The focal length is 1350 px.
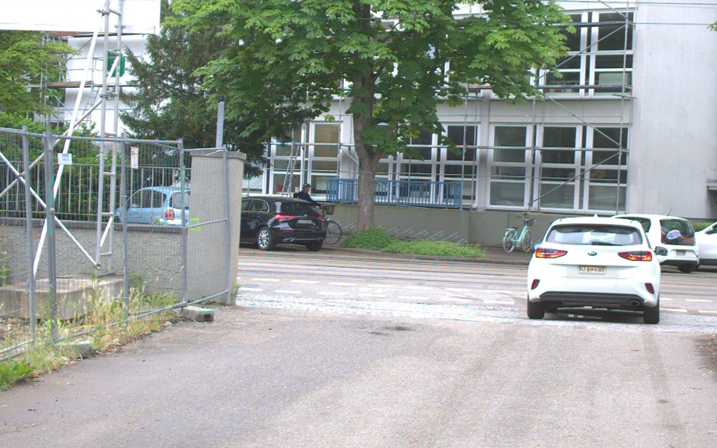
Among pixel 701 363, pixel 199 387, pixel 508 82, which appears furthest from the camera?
pixel 508 82

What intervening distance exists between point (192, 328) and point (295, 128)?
2900cm

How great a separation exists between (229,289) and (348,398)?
7138 mm

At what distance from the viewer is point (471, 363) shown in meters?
12.5

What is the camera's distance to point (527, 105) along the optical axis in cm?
4559

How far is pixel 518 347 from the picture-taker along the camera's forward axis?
46.1 ft

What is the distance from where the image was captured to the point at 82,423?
878 cm

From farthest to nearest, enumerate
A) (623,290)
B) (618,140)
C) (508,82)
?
(618,140) > (508,82) > (623,290)

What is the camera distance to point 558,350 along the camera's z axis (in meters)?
13.8

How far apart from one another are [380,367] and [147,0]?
702cm

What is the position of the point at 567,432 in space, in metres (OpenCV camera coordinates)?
(1.40, 1.38, 9.01)

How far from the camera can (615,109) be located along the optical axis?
43.8 m

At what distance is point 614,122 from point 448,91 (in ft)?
26.0

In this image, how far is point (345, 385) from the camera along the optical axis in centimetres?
1090

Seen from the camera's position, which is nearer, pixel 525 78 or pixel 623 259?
pixel 623 259

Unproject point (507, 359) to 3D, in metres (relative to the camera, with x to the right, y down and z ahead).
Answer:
(1.40, 1.27, 12.71)

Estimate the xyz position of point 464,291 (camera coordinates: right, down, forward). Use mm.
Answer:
(1853, 1173, 23685)

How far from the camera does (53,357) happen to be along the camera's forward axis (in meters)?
11.1

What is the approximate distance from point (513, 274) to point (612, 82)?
55.7ft

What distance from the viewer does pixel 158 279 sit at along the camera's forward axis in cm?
1470

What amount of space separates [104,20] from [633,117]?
28937mm

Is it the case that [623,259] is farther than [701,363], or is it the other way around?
[623,259]
